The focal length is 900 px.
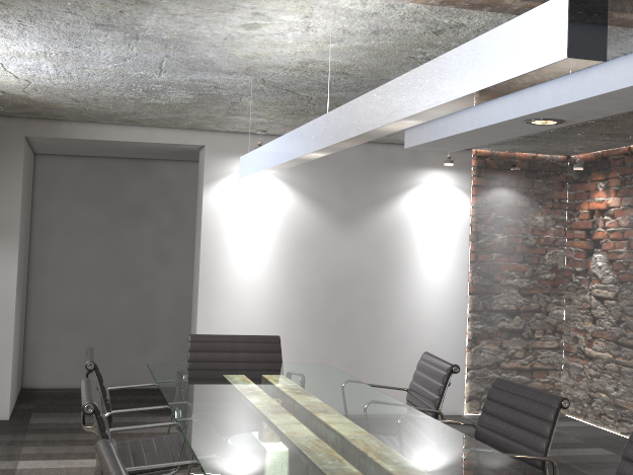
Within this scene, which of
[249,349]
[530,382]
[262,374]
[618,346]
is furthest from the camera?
[530,382]

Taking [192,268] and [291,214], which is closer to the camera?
[291,214]

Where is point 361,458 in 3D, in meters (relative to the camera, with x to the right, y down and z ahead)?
(0.13, 0.62, 2.57)

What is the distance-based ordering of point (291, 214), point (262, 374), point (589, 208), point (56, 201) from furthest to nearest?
1. point (56, 201)
2. point (291, 214)
3. point (589, 208)
4. point (262, 374)

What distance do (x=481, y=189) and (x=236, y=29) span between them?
155 inches

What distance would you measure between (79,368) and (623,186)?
4.86 m

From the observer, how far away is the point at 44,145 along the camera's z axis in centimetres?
703

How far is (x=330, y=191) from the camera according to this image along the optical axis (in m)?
7.00

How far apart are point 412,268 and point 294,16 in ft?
13.5

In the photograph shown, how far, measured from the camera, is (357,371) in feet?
23.1

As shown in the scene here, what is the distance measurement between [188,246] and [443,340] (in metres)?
2.44

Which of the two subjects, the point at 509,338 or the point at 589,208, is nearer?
the point at 589,208

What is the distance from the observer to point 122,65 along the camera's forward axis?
4.36 metres

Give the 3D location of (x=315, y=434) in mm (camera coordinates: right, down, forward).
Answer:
(-3, 623, 2865)

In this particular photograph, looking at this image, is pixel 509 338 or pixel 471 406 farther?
pixel 471 406

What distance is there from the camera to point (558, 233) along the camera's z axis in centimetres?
593

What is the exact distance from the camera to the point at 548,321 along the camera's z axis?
602 centimetres

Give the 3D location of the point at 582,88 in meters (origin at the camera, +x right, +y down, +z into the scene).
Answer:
(1.20, -0.67, 4.02)

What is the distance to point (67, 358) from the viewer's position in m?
7.82

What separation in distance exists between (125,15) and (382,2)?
1010 mm

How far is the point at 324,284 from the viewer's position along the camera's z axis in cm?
699

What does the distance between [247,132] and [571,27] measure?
5418 millimetres

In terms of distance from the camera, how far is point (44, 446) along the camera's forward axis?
565cm
